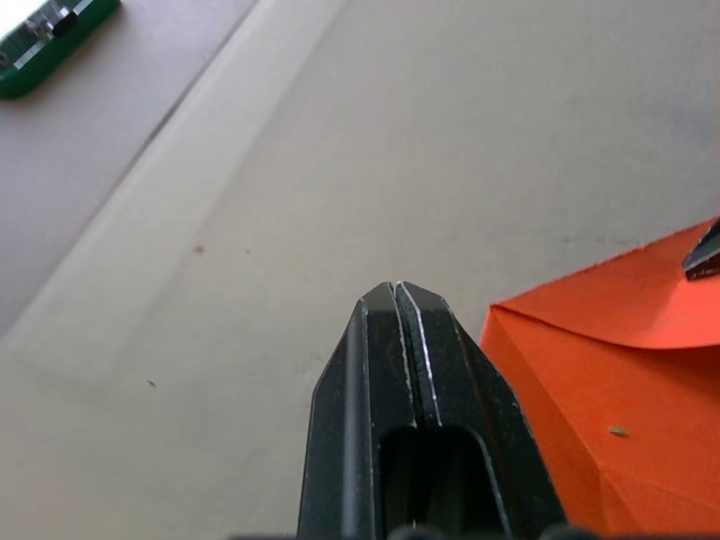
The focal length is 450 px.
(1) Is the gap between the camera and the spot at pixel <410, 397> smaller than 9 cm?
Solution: Yes.
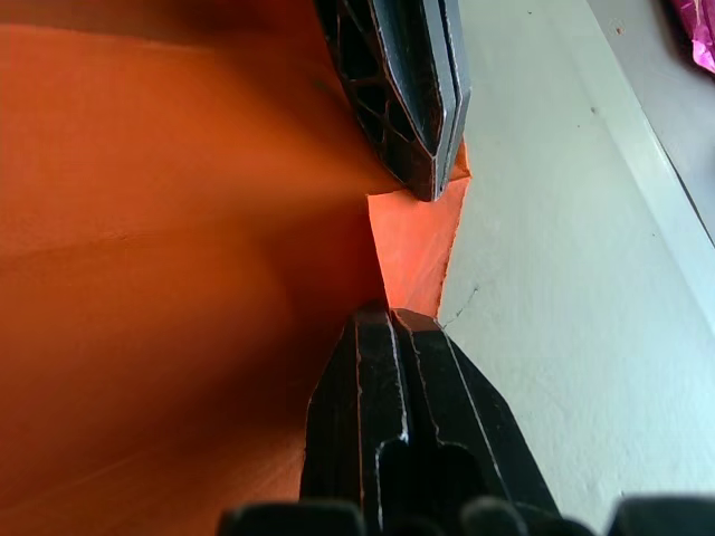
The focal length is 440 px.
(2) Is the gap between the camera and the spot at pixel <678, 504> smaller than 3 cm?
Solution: No.
